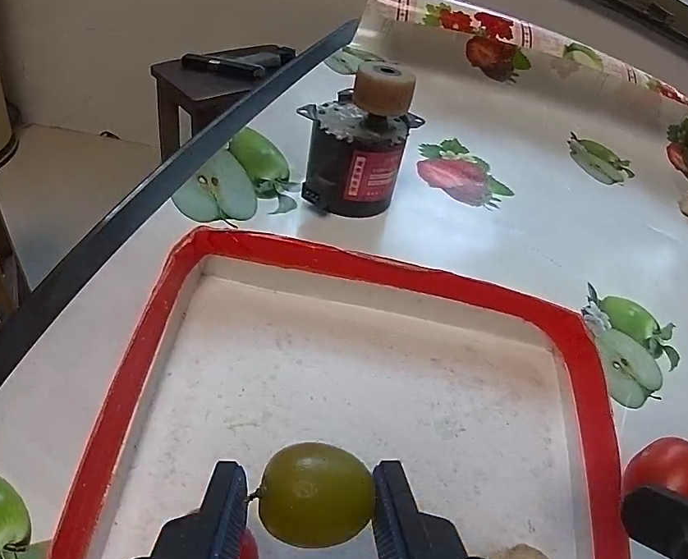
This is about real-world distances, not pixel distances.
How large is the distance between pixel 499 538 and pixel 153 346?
164 millimetres

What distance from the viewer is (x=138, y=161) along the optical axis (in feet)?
5.414

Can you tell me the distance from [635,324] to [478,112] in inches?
10.41

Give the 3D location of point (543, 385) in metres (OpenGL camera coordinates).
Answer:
(0.103, -0.052, -0.242)

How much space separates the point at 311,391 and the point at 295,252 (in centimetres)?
6.5

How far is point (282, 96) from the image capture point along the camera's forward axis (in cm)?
36.5

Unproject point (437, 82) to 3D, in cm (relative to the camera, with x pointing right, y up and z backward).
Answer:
(9.9, 20.9, -50.2)

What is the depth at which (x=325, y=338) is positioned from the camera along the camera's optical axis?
0.235 m

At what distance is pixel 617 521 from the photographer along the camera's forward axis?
168 mm

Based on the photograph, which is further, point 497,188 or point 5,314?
point 5,314

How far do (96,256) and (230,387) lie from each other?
0.109 metres

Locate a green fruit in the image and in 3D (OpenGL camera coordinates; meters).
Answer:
[316,496], at (-0.006, -0.048, -0.104)

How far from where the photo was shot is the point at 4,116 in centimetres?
152.8

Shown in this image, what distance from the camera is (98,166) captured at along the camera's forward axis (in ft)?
5.255

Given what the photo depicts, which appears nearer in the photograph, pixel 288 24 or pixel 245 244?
pixel 245 244

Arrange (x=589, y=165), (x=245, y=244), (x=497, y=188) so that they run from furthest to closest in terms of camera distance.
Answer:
1. (x=589, y=165)
2. (x=497, y=188)
3. (x=245, y=244)

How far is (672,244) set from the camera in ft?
1.251

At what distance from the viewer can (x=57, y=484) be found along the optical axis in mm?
160
